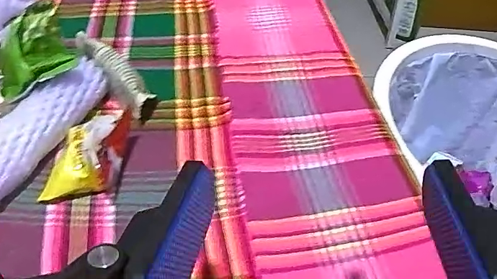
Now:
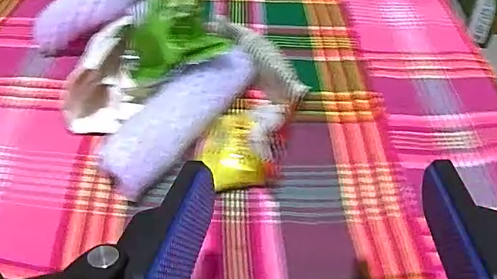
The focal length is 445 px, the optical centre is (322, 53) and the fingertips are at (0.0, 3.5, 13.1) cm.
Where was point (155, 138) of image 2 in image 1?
[7, 151]
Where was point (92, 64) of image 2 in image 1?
out of view
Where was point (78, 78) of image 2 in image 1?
out of view
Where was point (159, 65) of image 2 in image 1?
[18, 83]
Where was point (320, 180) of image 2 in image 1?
[159, 185]
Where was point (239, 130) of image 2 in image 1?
[78, 140]
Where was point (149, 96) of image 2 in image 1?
[8, 113]
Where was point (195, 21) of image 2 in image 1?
[52, 39]
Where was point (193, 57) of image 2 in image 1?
[44, 74]
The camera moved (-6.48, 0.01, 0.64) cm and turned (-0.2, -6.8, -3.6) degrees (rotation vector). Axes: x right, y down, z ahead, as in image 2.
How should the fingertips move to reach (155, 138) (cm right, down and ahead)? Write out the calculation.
Match in image 1: (7, 151)
Lens distortion: too large to triangulate
Depth by eye ≈ 19.9 cm
Right of the camera ≈ -8.0 cm
Down from the camera ≈ 4.1 cm
From the fingertips = (right, down, depth) - fingertips = (-8.0, 4.1, 19.9) - (0.0, 3.5, 13.1) = (-8.0, 0.6, 6.8) cm
Would closing now pinch that exact spot? no
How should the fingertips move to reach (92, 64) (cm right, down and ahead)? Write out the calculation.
Match in image 1: out of view, so can't triangulate
Depth by eye ≈ 21.3 cm
Right of the camera ≈ -12.2 cm
Down from the camera ≈ 0.6 cm
From the fingertips = (right, down, depth) - fingertips = (-12.2, 0.6, 21.3) - (0.0, 3.5, 13.1) = (-12.2, -2.9, 8.2) cm
Would closing now pinch that exact spot? no
